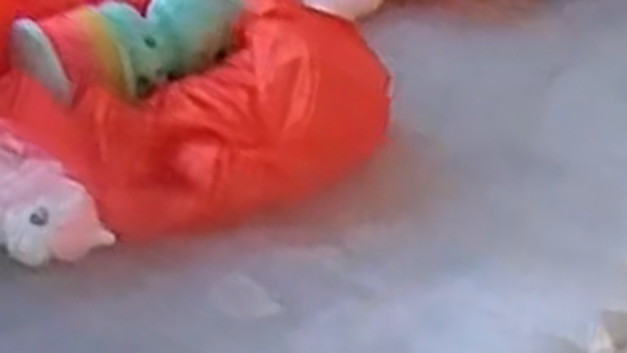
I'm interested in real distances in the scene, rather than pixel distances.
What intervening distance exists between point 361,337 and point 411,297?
3.5cm

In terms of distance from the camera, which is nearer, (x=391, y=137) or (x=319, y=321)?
(x=319, y=321)

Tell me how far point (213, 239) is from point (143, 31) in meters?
0.104

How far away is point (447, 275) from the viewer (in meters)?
0.605

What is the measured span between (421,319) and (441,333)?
0.011m

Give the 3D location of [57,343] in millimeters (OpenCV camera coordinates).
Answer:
(-96, 63, 556)

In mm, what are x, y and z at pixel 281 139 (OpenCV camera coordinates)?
(-13, -15, 612)

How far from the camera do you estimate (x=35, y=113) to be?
0.614 m

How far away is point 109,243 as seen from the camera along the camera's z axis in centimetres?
58.8

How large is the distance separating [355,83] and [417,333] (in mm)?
125

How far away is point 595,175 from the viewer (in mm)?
657

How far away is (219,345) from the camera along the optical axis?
22.06 inches

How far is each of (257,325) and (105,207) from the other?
77 millimetres

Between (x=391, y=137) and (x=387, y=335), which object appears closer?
(x=387, y=335)

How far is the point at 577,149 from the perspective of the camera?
670mm

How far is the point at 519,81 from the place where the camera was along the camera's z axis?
71.0 centimetres

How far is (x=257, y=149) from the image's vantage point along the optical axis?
61.0cm

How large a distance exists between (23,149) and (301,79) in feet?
0.388

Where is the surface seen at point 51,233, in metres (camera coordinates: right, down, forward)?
(-0.101, 0.022, 0.577)

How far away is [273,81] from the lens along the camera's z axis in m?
0.622
